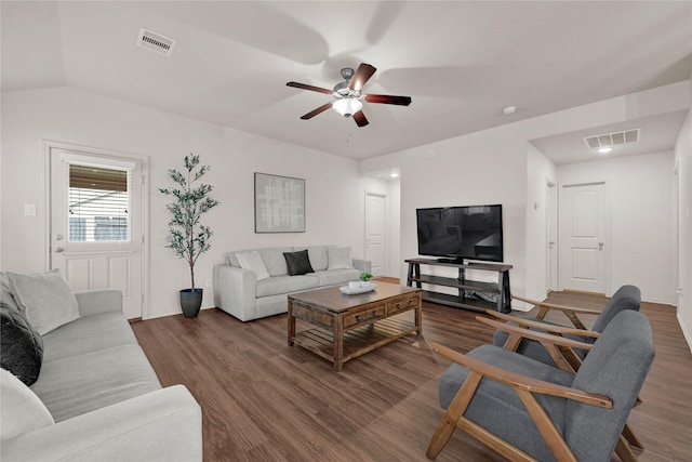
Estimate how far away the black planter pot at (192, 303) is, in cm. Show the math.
Endpoints: (191, 288), (191, 318)
True span ≈ 39.0 cm
Apparent span = 318 - 288 = 30 px
Focal length ≈ 300 px
Depth = focal length × true span / apparent span = 300 × 39.0 / 30 = 390.0 cm
